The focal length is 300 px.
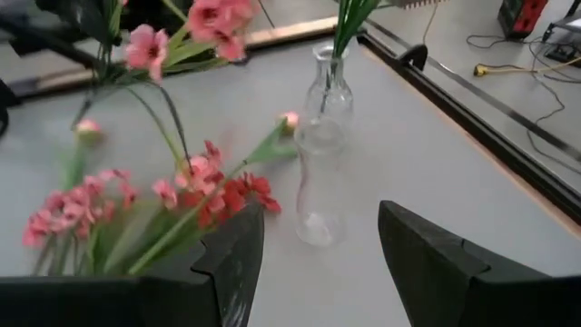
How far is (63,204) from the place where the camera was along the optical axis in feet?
1.169

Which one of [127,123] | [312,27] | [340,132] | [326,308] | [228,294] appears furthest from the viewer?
[312,27]

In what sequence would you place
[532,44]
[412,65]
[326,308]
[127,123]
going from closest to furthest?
[326,308]
[127,123]
[412,65]
[532,44]

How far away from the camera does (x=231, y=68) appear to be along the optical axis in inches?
24.30

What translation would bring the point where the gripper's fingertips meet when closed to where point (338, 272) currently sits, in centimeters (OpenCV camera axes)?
(3.6, 9.6, 20.6)

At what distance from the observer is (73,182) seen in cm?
42.0

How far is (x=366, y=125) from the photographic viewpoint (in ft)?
1.568

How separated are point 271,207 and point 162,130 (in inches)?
10.00

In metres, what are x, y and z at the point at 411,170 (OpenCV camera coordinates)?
(0.163, 0.007, 0.409)

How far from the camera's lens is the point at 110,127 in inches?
19.78

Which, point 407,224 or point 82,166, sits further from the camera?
point 82,166

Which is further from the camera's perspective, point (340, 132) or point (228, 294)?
point (340, 132)

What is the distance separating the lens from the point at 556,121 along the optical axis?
6.048 ft

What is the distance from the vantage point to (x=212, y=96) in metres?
0.550

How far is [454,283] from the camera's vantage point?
0.209 feet

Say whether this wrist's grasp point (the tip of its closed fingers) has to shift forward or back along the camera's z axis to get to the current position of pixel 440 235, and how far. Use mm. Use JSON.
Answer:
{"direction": "back", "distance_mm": 33}

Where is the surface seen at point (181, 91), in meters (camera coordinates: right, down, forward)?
(-0.219, -0.143, 0.567)

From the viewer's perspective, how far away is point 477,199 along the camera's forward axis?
370 mm

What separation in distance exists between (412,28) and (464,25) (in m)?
0.500

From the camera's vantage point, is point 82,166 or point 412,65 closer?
point 82,166

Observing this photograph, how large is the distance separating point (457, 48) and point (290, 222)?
9.368ft

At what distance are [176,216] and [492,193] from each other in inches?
15.60

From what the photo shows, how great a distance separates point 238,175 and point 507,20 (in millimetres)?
3318

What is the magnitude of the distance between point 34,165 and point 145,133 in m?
0.168

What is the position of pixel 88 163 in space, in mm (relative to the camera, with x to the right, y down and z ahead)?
(-315, -2, 446)

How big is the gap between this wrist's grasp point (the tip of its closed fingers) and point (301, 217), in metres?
0.260

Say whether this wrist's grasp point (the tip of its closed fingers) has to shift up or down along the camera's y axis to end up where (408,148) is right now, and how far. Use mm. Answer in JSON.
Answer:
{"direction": "up", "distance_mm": 44}
